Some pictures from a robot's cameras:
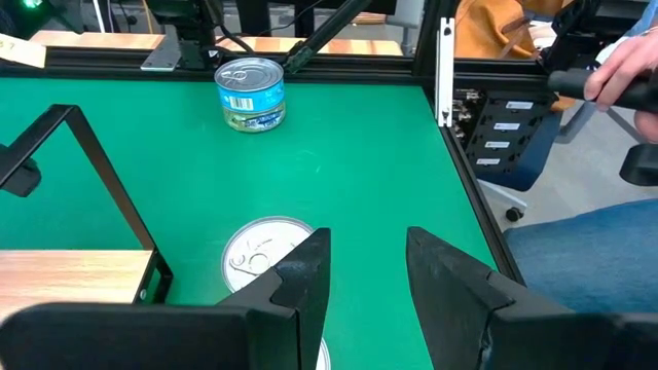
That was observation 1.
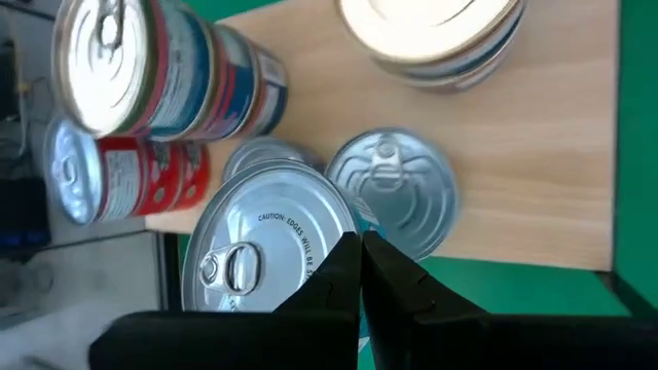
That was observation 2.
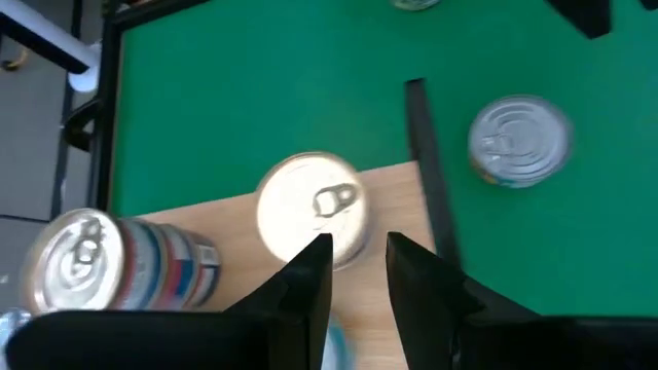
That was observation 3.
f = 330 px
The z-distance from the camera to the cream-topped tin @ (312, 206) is 24.2 centimetres.
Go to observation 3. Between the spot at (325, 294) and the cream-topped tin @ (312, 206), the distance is 16.7 centimetres.
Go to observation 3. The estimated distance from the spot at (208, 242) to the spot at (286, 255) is 13.2 centimetres.
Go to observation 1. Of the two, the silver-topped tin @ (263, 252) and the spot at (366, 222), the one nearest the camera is the silver-topped tin @ (263, 252).
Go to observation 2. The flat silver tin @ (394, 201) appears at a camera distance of 20.6 centimetres.
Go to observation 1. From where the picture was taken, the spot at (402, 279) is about 30.8 centimetres away.
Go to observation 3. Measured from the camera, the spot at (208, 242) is 33.1 centimetres away.
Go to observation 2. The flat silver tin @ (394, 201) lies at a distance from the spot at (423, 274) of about 13.4 centimetres.
